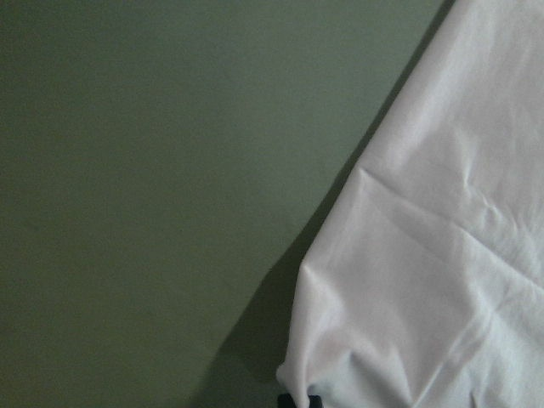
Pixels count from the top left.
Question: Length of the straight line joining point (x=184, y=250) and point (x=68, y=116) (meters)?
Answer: 0.077 m

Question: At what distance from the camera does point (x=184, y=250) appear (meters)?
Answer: 0.175 m

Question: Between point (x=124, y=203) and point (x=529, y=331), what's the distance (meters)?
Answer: 0.198 m

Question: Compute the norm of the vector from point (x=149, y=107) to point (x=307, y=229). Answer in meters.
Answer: 0.090 m

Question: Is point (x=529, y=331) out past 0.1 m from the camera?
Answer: yep

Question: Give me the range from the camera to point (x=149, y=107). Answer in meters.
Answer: 0.176 m

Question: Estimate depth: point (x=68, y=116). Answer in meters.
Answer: 0.172 m

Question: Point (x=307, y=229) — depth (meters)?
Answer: 0.181 m

